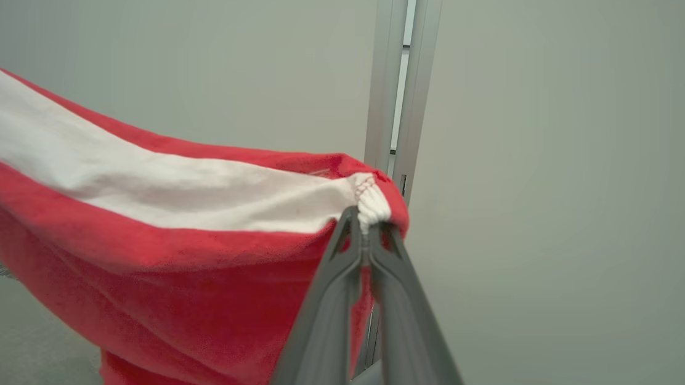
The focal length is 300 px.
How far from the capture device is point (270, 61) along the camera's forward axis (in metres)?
0.448

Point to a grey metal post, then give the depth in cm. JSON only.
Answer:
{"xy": [383, 93], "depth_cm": 42.1}

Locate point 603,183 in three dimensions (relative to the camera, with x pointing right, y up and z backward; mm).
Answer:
(338, 12, -373)

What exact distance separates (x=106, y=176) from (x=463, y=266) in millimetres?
454

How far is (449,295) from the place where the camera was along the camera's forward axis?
48.7 cm

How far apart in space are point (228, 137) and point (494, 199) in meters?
0.427

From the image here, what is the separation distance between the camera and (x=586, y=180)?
37.8 cm

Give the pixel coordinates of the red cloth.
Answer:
(164, 283)

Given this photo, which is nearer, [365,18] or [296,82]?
[365,18]

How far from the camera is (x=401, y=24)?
0.384 meters

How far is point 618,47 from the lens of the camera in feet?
1.069

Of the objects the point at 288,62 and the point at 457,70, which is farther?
the point at 288,62

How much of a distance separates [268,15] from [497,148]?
0.367 meters

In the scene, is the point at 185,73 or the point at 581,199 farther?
the point at 185,73

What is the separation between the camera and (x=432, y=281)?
489 millimetres

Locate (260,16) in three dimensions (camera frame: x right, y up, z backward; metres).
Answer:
(-0.116, 0.250, -0.431)

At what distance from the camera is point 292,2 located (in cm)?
41.2

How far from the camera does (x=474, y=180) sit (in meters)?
0.422

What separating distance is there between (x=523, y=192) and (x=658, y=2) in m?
0.257
